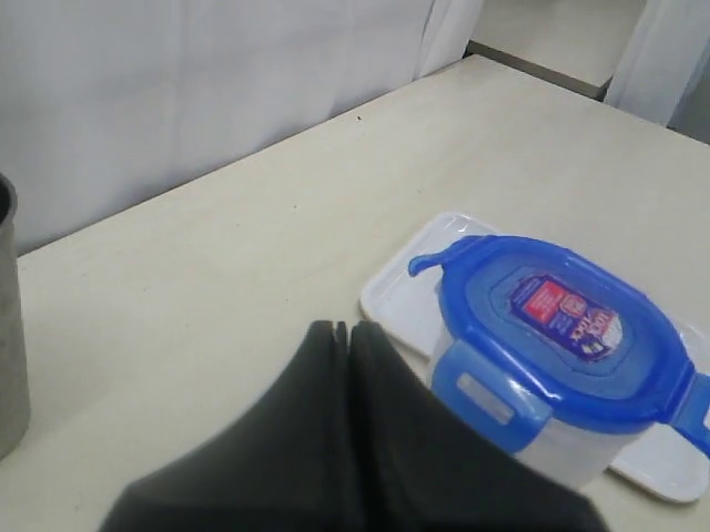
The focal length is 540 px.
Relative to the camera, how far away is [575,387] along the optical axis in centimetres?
16.4

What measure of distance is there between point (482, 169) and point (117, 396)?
0.472 meters

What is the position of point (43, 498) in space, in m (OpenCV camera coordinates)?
(-0.157, 0.130, 0.279)

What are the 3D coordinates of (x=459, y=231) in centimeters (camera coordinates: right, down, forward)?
(10.5, -1.0, 53.8)

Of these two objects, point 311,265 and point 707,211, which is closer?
point 311,265

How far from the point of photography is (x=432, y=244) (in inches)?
20.14

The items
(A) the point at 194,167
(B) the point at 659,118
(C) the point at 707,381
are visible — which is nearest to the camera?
(C) the point at 707,381

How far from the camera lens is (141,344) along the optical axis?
0.366 meters

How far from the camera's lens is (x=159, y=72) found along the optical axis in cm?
44.8

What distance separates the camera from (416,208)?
0.557 m

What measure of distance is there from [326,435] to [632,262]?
55.0cm

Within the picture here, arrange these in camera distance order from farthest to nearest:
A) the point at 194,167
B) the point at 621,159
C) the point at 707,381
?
the point at 621,159 → the point at 194,167 → the point at 707,381

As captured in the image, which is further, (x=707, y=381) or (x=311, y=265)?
(x=311, y=265)

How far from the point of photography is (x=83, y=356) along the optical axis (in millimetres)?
351

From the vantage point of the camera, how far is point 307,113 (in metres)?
0.650

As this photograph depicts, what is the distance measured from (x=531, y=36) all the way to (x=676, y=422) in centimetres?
115.8

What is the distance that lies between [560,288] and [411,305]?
241 mm

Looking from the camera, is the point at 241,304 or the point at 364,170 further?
the point at 364,170

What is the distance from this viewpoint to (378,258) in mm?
481

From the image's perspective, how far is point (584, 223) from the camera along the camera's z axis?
59.2cm

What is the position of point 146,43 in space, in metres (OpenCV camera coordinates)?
(-0.159, -0.153, 0.426)

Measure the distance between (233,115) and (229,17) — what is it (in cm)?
9.7

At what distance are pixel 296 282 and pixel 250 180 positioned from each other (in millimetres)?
153
